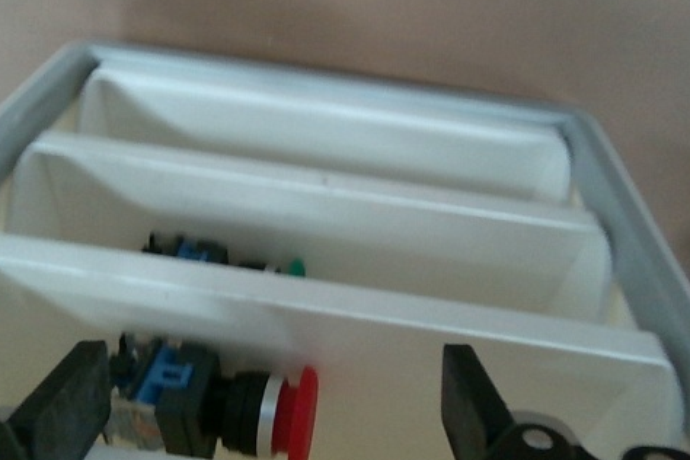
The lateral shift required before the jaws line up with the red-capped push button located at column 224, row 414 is 0.02 m left.
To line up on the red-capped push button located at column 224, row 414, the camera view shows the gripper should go down.
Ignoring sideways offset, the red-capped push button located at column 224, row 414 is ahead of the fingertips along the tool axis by 0.03 m.
